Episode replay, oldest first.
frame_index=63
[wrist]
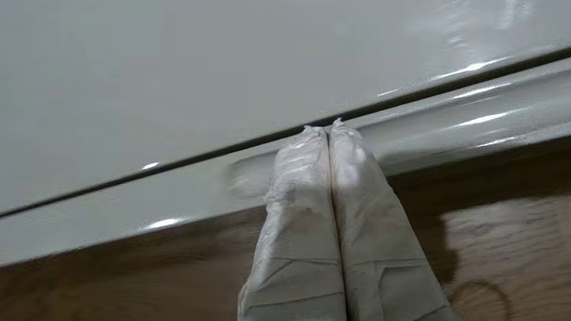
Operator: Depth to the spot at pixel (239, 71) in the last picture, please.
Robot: 8.7 inches
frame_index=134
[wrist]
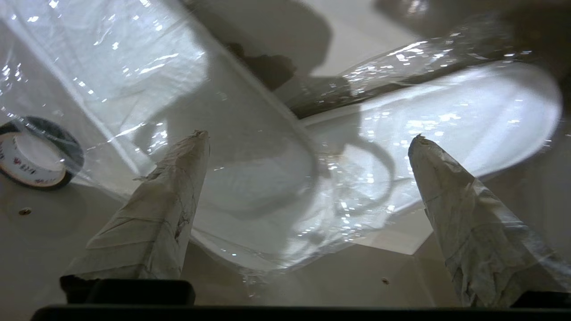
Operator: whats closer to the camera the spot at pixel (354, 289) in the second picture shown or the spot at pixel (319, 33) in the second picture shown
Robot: the spot at pixel (319, 33) in the second picture shown
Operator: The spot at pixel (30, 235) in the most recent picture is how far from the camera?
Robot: 8.7 inches
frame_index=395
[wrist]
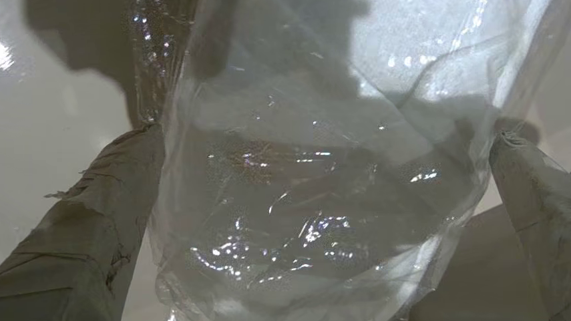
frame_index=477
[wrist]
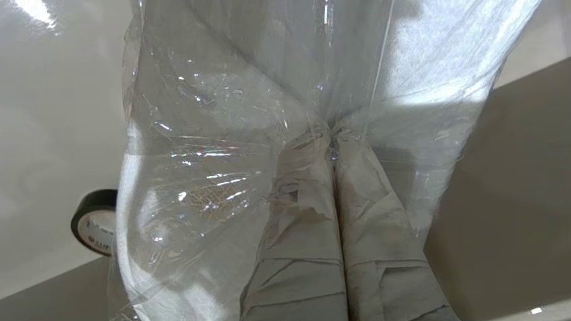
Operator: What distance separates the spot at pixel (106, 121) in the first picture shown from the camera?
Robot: 9.9 inches
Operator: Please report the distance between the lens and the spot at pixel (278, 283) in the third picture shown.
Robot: 6.5 inches
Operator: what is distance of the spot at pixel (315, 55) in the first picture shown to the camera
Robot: 8.2 inches
